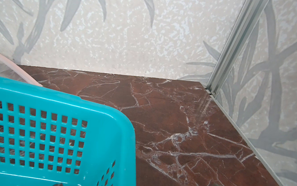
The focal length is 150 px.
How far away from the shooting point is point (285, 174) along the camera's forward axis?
31.0 centimetres

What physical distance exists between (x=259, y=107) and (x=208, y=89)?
0.526 ft

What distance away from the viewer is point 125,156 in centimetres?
11.4

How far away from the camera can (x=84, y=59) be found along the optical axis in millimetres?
431

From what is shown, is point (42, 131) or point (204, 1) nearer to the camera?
point (42, 131)

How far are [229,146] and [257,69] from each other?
0.214m

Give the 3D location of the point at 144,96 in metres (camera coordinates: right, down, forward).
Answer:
(-0.012, 0.009, 0.378)

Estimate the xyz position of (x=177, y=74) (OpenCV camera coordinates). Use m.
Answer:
(0.091, -0.056, 0.505)

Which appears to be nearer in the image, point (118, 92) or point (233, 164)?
point (233, 164)

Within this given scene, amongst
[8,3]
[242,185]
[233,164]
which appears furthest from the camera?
[8,3]

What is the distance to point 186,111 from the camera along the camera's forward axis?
1.184 ft

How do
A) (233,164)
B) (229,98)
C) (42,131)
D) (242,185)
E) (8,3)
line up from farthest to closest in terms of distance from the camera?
(229,98)
(8,3)
(233,164)
(242,185)
(42,131)

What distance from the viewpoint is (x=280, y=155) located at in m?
0.324

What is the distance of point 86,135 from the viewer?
0.516 ft

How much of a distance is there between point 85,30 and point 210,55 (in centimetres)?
37.7

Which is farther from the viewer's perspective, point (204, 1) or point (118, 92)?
point (204, 1)

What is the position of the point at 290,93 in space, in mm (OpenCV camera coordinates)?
(283, 2, 326)

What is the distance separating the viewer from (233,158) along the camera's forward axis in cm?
27.6

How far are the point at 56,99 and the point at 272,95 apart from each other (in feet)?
1.399

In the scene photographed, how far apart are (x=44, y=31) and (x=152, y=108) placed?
1.111 ft

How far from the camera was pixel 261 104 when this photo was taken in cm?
37.9

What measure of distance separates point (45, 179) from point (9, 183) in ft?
0.121

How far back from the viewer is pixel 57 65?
1.399ft
